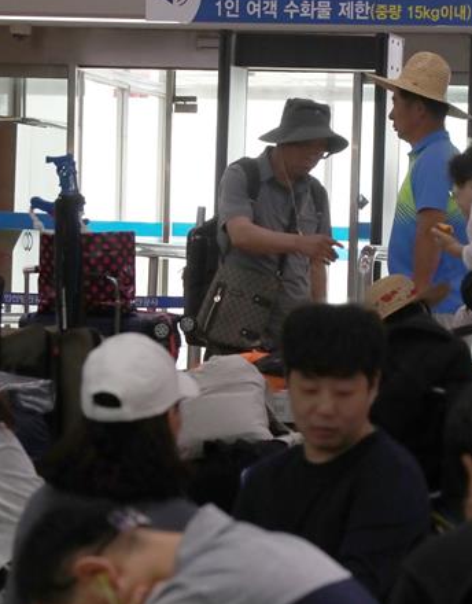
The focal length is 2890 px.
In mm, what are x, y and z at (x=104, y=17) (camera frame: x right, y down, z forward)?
(-912, -1982, 20180)

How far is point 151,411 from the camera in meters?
5.21

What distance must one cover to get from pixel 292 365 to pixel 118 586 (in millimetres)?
2055

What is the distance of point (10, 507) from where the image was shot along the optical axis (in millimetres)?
7236

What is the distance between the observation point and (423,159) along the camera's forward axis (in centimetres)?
937

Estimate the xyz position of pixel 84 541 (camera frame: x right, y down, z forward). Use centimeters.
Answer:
(-18, 29, 349)

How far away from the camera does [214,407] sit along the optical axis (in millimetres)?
7869

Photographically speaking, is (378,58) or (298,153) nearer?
(298,153)

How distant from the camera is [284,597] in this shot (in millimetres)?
3513

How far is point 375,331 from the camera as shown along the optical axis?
5587 mm

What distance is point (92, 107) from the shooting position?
21.7 metres

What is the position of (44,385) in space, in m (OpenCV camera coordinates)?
(-0.62, 0.27, 9.40)

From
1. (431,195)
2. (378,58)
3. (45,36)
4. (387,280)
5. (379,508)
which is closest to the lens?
(379,508)

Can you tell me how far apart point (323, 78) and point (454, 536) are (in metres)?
15.2

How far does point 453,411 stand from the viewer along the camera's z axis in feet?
13.5

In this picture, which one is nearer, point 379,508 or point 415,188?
point 379,508

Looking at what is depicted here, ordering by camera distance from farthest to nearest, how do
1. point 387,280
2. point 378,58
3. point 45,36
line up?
point 45,36 → point 378,58 → point 387,280

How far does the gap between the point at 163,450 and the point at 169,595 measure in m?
1.68

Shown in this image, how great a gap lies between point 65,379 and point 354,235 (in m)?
9.29

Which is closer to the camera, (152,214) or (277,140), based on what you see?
(277,140)

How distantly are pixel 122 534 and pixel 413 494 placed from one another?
1.70 m

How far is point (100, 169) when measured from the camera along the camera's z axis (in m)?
21.8

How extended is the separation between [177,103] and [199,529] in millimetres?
17856
